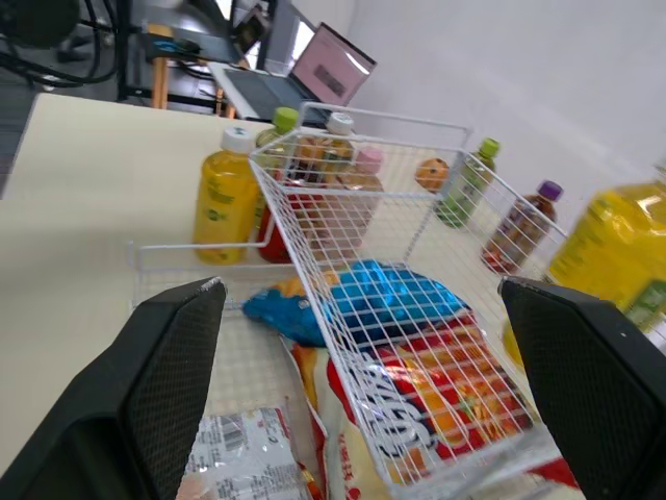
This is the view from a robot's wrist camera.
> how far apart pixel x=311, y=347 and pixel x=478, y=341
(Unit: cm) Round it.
~15 cm.
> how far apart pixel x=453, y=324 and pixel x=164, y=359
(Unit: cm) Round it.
~34 cm.
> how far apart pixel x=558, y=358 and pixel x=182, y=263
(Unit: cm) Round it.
~42 cm.
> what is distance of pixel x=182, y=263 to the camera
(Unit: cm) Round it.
~44 cm.
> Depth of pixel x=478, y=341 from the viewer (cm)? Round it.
~36 cm.
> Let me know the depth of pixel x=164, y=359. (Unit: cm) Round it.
~7 cm.
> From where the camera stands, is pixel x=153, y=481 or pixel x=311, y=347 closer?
Pixel x=153, y=481.
